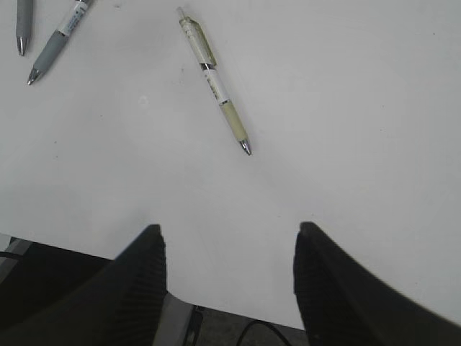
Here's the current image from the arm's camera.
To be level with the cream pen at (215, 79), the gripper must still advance 9.0 inches.
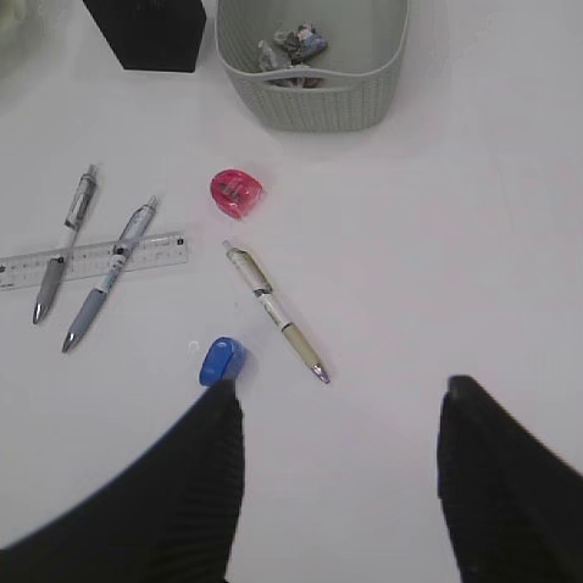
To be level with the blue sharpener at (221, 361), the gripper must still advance 10.7 inches.
